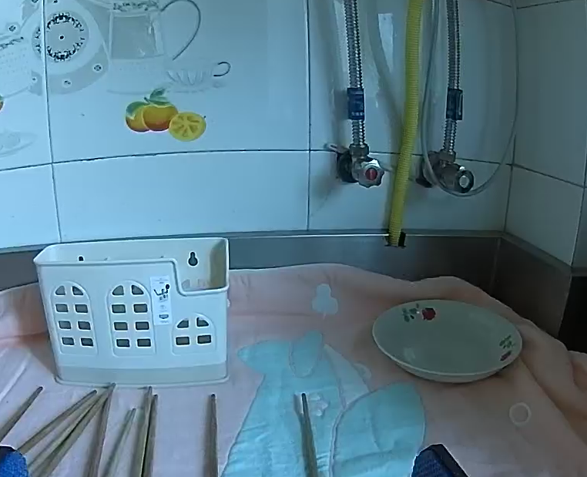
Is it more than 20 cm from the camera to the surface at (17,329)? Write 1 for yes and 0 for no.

1

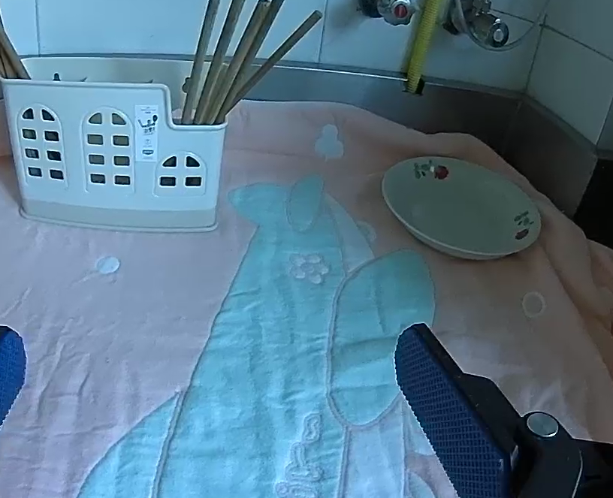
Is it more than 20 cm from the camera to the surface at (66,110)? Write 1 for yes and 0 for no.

1

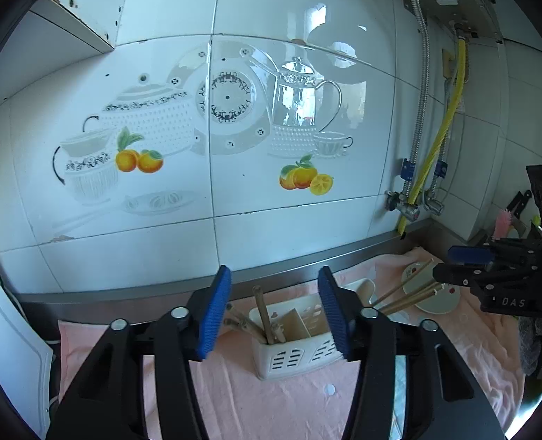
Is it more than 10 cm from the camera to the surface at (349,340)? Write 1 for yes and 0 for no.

0

